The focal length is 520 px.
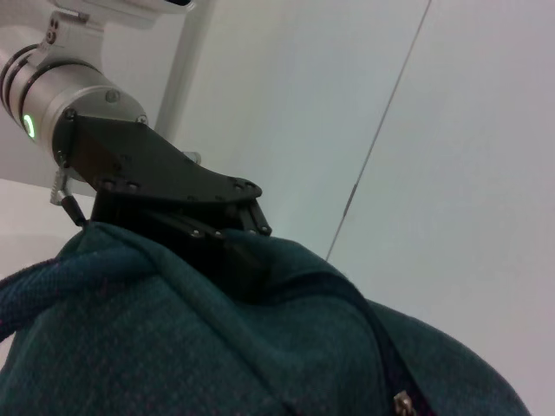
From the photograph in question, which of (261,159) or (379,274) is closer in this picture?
(379,274)

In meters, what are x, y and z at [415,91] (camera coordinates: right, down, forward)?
(0.152, -0.137, 0.607)

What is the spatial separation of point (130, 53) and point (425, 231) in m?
0.889

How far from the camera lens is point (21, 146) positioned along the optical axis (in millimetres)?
1205

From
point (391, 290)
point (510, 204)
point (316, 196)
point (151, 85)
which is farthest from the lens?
point (151, 85)

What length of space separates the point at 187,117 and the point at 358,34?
1.831 ft

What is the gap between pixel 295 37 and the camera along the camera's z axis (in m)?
0.844

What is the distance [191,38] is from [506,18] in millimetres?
849

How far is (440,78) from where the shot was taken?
58.0cm

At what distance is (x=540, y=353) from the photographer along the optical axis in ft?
1.454

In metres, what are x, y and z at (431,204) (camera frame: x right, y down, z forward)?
(0.158, -0.005, 0.563)

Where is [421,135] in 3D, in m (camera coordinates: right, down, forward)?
(0.155, -0.083, 0.589)

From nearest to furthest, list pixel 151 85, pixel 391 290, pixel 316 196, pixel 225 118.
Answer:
pixel 391 290 → pixel 316 196 → pixel 225 118 → pixel 151 85

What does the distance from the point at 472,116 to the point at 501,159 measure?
6.1 centimetres

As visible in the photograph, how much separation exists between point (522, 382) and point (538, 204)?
15.4 cm

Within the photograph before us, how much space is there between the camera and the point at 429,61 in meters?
0.596

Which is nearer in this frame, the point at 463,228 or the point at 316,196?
the point at 463,228

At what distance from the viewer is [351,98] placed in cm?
70.3

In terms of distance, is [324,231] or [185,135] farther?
[185,135]

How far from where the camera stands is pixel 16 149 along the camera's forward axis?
120.4 cm

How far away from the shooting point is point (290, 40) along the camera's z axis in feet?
2.809

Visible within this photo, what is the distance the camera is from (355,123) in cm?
68.7

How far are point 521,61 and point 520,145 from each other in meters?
0.082
